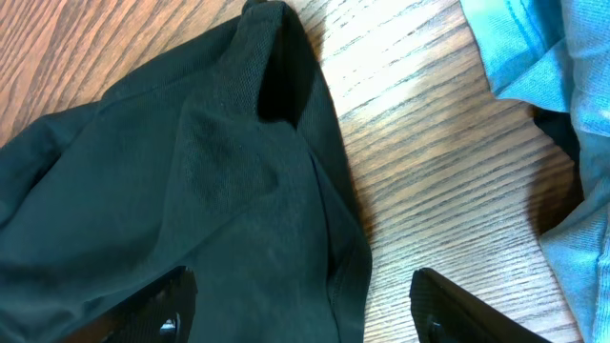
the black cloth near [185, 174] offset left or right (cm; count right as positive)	-6
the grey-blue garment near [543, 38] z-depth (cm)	11
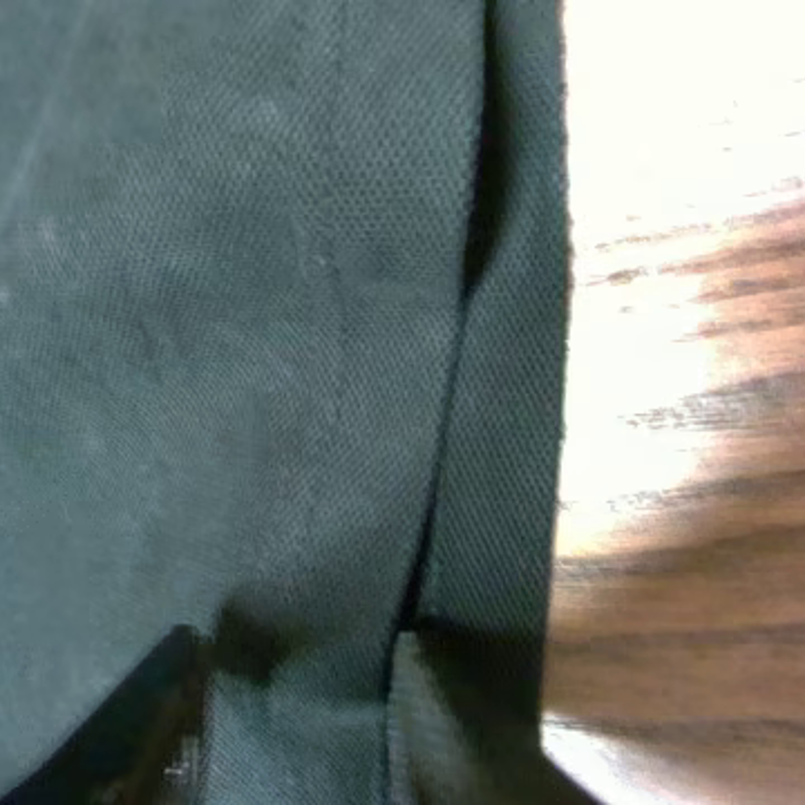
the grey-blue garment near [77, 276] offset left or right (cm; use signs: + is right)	-4
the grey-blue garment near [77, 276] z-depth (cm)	12
